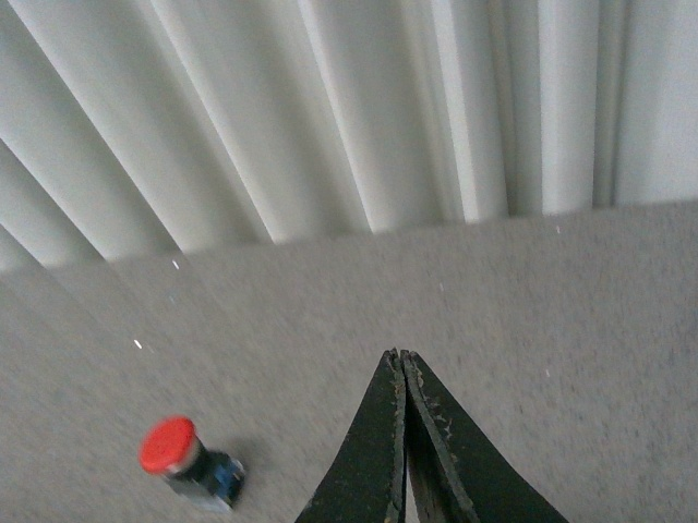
How far from the camera would you say pixel (548,437) is, in inches?

11.2 inches.

Find the depth of pixel (428,442). Use inches.

2.8 inches.

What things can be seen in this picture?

There is a small dark bottle or jar with a red lid on a speckled grey surface, a pale curtain behind it, and the dark gripper tips at the bottom.

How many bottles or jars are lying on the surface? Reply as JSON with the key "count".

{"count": 1}

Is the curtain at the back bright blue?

No, the curtain is a pale white or grey colour.

How far away from the viewer does the spot near (187,462) sit, in inches?

10.8 inches.

Estimate the camera's range to pixel (319,214). Use inches.

22.3 inches.

